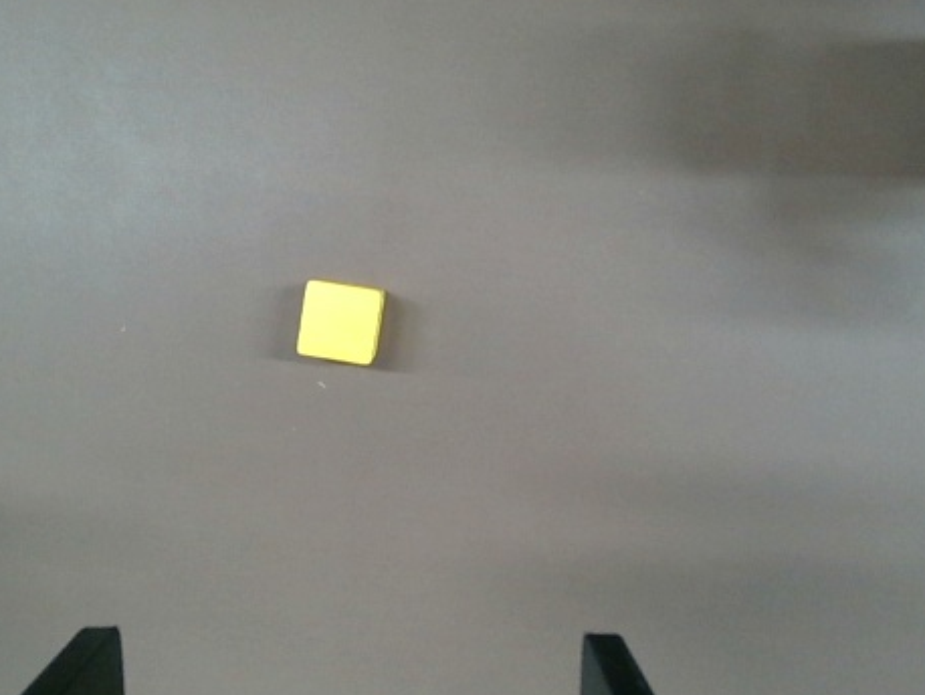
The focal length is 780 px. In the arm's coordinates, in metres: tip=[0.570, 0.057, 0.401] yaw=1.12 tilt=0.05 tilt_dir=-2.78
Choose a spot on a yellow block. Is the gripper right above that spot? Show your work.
Yellow block: at (340, 324)
Going straight down, the gripper lands at: (409, 403)
Offset right in the picture ≈ -0.043 m
Offset up in the picture ≈ 0.059 m
Picture right, in the arm's axes = (cos(yaw), sin(yaw)) = (cos(1.12), sin(1.12)) = (0.436, 0.900)
Picture up, in the arm's axes = (-sin(yaw), cos(yaw)) = (-0.900, 0.436)
Move = offset right × picture right + offset up × picture up = -0.043 × (0.436, 0.900) + 0.059 × (-0.900, 0.436) = (-0.072, -0.013) m
Target = tip + move = (0.570, 0.057) + (-0.072, -0.013) = (0.498, 0.044) m
Length of the move = √((-0.072)² + (-0.013)²) = 0.073 m
Lined up (within 0.02 m)? 0.073 ≥ 0.02, so no
